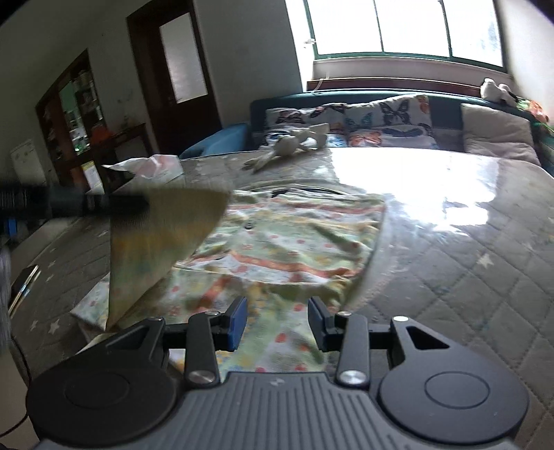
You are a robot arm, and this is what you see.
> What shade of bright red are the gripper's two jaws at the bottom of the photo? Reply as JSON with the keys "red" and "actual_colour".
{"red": false, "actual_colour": "black"}
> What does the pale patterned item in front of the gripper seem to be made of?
It seems to be made of soft, thin fabric.
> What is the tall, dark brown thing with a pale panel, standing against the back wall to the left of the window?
It looks like a door with a pale glass panel.
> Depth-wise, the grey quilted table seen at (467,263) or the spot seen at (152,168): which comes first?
the grey quilted table
